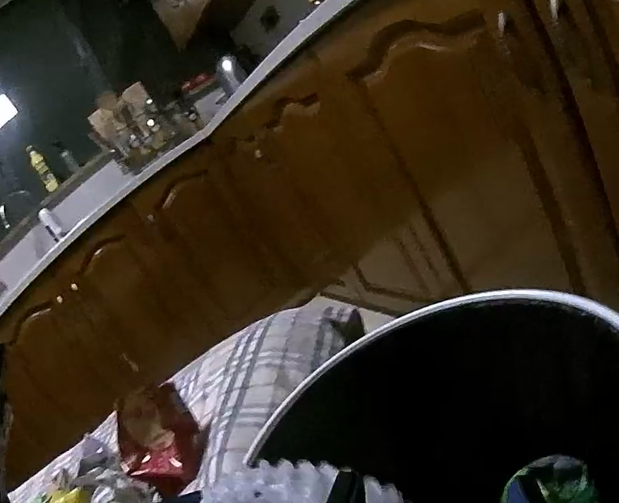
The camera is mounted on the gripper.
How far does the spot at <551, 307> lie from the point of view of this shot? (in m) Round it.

0.2

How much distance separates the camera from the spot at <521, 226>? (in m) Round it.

0.6

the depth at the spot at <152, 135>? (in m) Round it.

1.7

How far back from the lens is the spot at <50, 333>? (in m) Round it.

1.3

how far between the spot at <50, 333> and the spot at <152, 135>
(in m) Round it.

0.8

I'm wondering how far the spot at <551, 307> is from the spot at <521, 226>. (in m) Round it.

0.5

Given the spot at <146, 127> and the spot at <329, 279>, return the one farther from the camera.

spot at <146, 127>

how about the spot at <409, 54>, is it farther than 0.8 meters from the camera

no

